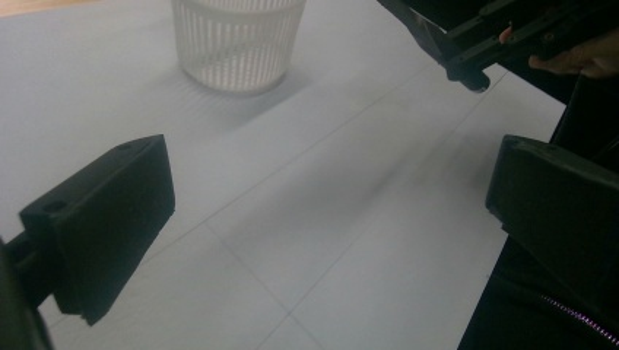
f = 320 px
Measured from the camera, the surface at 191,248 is 22.7 centimeters away.
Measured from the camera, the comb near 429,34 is 22.6 centimeters away.
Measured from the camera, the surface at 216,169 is 27.1 centimeters away.
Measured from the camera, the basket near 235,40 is 27.3 centimeters away.
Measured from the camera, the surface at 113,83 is 29.6 centimeters away.
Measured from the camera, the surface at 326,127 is 33.8 centimeters away.
